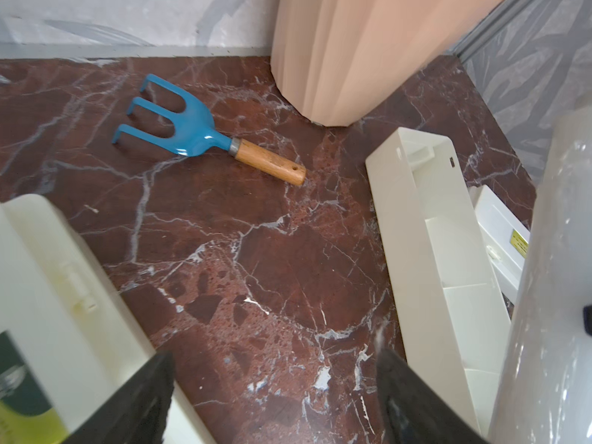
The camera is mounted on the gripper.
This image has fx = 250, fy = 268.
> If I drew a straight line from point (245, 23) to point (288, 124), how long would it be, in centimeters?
14.5 cm
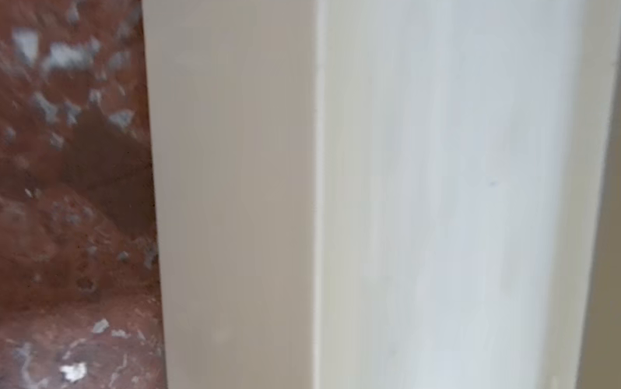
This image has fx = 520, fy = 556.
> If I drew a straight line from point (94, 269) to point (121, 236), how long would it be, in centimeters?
1.0 cm
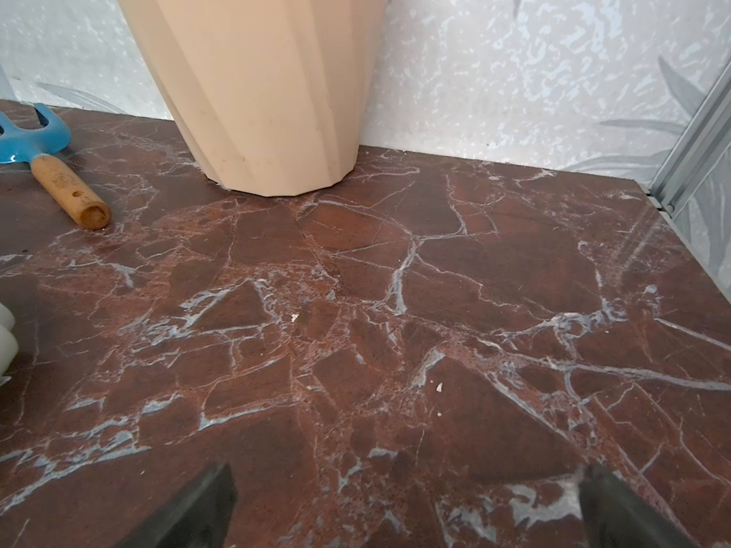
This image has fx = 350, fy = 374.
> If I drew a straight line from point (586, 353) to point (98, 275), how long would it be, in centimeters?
33.4 cm
